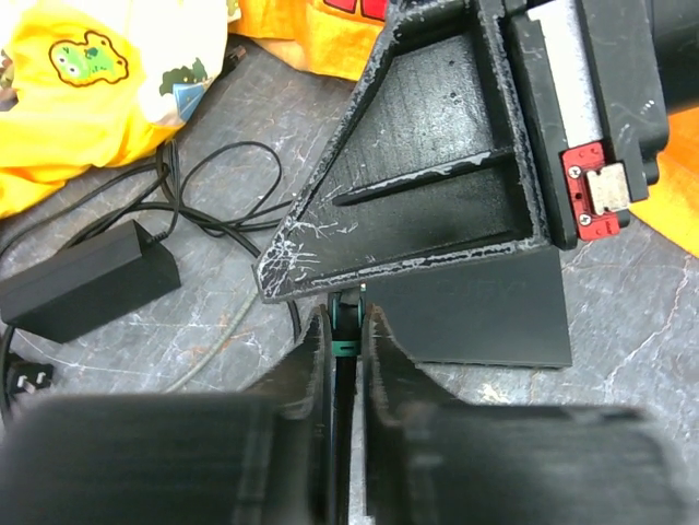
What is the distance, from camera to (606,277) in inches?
12.31

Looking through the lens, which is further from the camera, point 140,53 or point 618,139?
point 140,53

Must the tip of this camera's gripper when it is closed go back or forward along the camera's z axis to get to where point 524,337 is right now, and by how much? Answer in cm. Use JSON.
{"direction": "forward", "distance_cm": 12.9}

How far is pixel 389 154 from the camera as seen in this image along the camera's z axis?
116 millimetres

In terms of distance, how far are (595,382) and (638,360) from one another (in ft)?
0.110

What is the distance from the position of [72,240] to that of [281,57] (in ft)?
0.857

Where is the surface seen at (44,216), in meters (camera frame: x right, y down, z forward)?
(-0.291, -0.045, 0.395)

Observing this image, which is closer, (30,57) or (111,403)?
(111,403)

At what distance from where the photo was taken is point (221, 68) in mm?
407

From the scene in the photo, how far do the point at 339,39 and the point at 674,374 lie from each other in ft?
1.139

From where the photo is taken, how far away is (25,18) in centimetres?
35.9

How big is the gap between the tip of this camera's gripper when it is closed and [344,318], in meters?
0.017

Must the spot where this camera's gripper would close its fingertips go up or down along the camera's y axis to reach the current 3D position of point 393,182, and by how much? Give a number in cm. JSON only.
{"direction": "up", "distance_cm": 4.0}

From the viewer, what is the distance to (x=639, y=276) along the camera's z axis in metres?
0.310

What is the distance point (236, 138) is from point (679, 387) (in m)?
0.405

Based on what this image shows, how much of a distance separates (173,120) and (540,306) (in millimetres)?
333

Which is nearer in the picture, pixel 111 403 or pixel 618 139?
pixel 111 403

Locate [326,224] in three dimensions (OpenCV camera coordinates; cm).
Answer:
(-0.9, -1.1, 12.5)

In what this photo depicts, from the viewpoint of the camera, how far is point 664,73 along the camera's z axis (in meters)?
0.094

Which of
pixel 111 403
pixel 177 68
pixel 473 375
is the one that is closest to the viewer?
pixel 111 403

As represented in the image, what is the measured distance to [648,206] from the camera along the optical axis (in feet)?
1.054

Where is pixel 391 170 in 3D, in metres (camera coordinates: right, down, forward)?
(0.010, -0.026, 0.117)

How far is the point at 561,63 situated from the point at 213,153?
1.206 ft

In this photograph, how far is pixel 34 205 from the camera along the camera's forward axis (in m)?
0.400

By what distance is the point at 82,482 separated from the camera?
0.101 feet

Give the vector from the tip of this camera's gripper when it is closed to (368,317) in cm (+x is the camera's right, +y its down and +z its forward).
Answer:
(0.6, -0.2, -1.7)

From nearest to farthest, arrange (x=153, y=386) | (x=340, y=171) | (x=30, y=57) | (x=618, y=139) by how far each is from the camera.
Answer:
(x=618, y=139)
(x=340, y=171)
(x=153, y=386)
(x=30, y=57)
